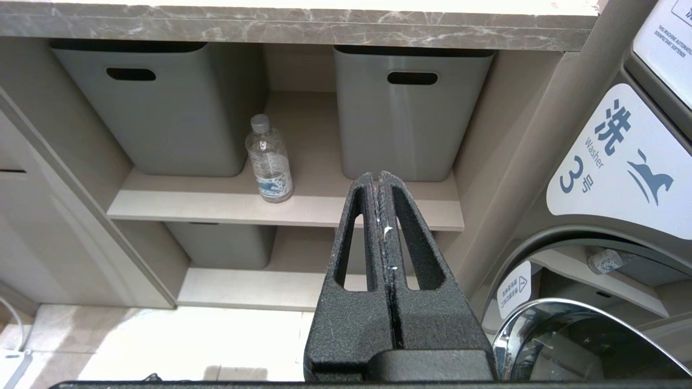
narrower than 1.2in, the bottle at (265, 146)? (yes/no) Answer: No.
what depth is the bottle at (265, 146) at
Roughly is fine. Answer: That's 25in.
